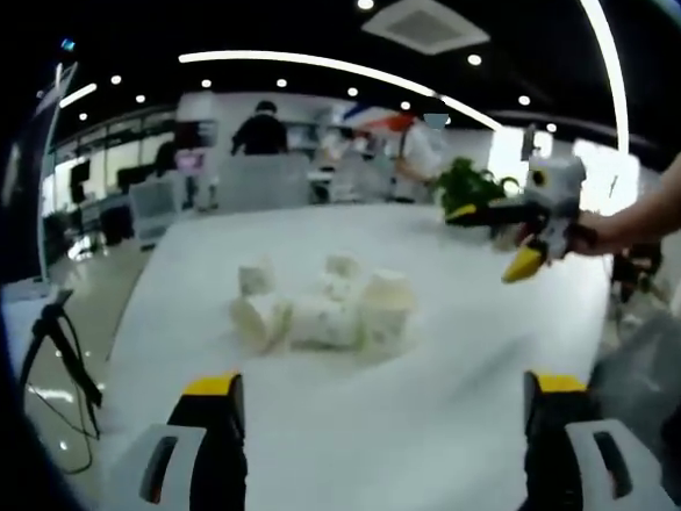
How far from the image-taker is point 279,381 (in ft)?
0.844

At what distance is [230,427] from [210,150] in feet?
10.308

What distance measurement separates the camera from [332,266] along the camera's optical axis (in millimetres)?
399

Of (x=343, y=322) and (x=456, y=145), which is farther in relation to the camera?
(x=456, y=145)

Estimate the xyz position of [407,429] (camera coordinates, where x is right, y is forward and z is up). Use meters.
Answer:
(0.061, 0.198, -0.175)

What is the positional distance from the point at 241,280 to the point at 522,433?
42.3 centimetres

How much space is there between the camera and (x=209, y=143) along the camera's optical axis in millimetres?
2415

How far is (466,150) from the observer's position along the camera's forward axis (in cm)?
491.4

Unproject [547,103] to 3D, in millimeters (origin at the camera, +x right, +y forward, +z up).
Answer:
(3421, 2540, 2797)

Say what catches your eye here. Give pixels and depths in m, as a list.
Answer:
- white table [445,333]: 0.343 m

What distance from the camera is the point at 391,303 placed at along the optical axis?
1.108ft

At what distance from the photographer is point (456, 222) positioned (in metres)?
0.287

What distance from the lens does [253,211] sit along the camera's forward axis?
1.068 m

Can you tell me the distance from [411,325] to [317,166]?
4712mm

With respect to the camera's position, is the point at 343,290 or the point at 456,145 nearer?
the point at 343,290

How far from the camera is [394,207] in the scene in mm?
1313

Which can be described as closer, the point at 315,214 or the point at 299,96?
the point at 315,214

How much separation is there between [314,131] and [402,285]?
16.348 feet
